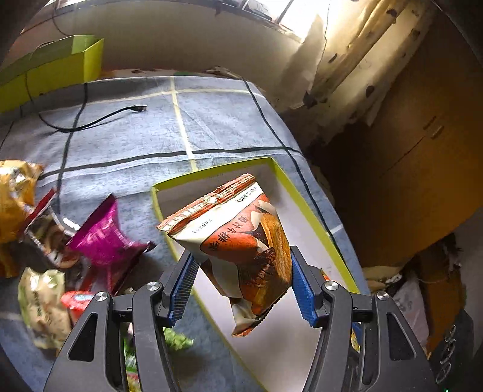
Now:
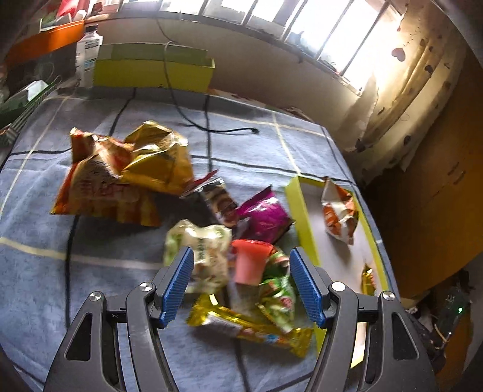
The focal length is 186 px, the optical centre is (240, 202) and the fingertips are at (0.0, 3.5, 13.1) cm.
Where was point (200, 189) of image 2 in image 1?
[28, 229]
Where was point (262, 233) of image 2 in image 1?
[100, 273]
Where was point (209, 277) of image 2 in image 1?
[52, 335]
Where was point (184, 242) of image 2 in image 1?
[27, 296]
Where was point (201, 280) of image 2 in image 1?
[48, 336]
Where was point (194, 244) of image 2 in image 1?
[32, 299]
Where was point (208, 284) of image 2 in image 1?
[55, 342]
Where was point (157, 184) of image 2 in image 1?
out of view
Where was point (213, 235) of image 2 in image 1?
[46, 286]
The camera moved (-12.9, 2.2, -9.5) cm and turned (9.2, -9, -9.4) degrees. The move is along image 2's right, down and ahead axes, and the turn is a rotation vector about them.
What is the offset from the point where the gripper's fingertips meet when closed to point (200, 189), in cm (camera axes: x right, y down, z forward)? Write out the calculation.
Same point in image 1: (28, 229)
Lens distortion: too large to triangulate
Depth: about 19.8 cm
Right of the camera = (x - centre x) * depth / focal length = (200 - 240) * 19.8 / 186 = -4.3 cm
Down from the camera = (y - centre y) * depth / focal length = (189 - 202) * 19.8 / 186 = -1.4 cm
From the fingertips = (right, down, depth) - fingertips = (-4.3, -1.4, 19.8) - (0.0, 3.5, 13.1) = (-4.3, -4.9, 6.7) cm
Would the fingertips close on that exact spot? no
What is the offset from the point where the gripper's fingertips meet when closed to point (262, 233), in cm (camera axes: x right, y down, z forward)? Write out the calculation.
Same point in image 1: (100, 273)
Lens distortion: too large to triangulate
Depth: about 21.3 cm
Right of the camera = (x - centre x) * depth / focal length = (262 - 240) * 21.3 / 186 = 2.5 cm
Down from the camera = (y - centre y) * depth / focal length = (233 - 202) * 21.3 / 186 = 3.6 cm
From the fingertips = (right, down, depth) - fingertips = (2.5, 3.6, 21.3) - (0.0, 3.5, 13.1) = (2.5, 0.1, 8.2) cm
Would the fingertips close on that exact spot? no
